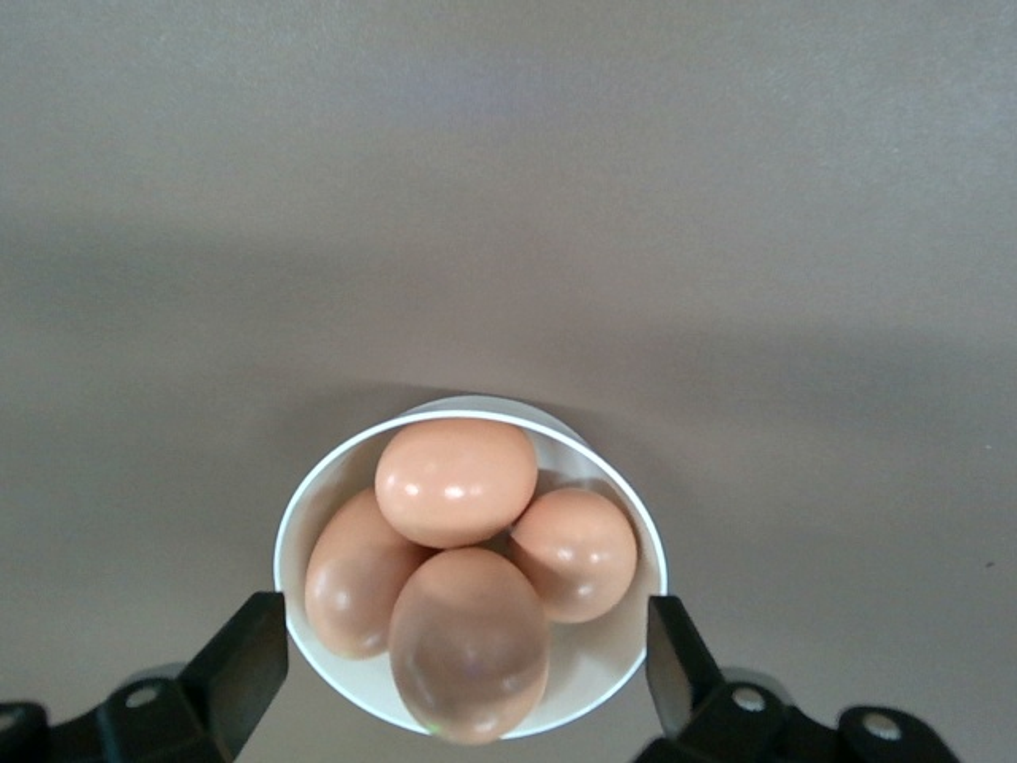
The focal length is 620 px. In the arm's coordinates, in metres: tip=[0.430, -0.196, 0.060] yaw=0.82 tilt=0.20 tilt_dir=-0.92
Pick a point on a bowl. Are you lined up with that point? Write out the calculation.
Bowl: at (598, 652)
Spot straight below the gripper: (471, 607)
Gap right in the image ≈ 0.038 m
Gap up in the image ≈ -0.035 m
Image right, in the arm's axes = (cos(yaw), sin(yaw)) = (cos(0.82), sin(0.82)) = (0.682, 0.731)
Image up, in the arm's axes = (-sin(yaw), cos(yaw)) = (-0.731, 0.682)
Move = gap right × image right + gap up × image up = 0.038 × (0.682, 0.731) + (-0.035) × (-0.731, 0.682) = (0.052, 0.004) m
New position = tip + move = (0.430, -0.196) + (0.052, 0.004) = (0.482, -0.192) m
Distance to move = √(0.052² + 0.004²) = 0.052 m
Lined up (within 0.02 m)? 0.052 ≥ 0.02, so no
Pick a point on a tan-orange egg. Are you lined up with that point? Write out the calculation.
Tan-orange egg: at (574, 547)
Spot straight below the gripper: (471, 607)
Gap right in the image ≈ 0.029 m
Gap up in the image ≈ 0.004 m
Image right, in the arm's axes = (cos(yaw), sin(yaw)) = (cos(0.82), sin(0.82)) = (0.682, 0.731)
Image up, in the arm's axes = (-sin(yaw), cos(yaw)) = (-0.731, 0.682)
Move = gap right × image right + gap up × image up = 0.029 × (0.682, 0.731) + 0.004 × (-0.731, 0.682) = (0.017, 0.024) m
New position = tip + move = (0.430, -0.196) + (0.017, 0.024) = (0.447, -0.172) m
Distance to move = √(0.017² + 0.024²) = 0.029 m
Lined up (within 0.02 m)? 0.029 ≥ 0.02, so no
